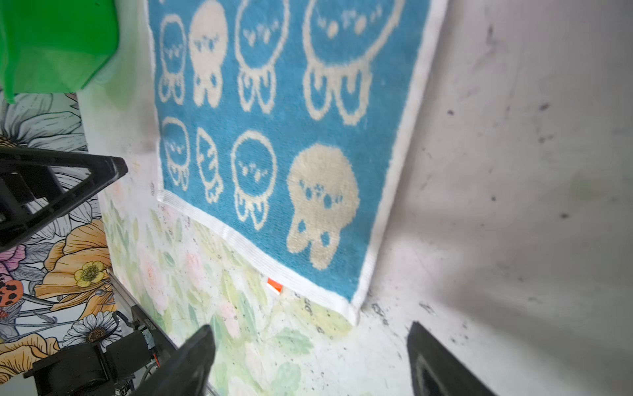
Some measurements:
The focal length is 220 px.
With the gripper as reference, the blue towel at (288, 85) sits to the left.
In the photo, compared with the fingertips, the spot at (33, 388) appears lower.
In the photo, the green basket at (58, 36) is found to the left of the gripper.
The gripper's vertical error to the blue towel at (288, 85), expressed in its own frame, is 8.9 centimeters up.
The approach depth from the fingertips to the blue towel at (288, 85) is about 8.2 centimeters.
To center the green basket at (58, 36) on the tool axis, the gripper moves 27.4 centimeters to the left and 13.7 centimeters up.
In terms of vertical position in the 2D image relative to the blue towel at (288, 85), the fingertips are further down.
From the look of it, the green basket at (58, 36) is 24.5 centimeters from the camera.
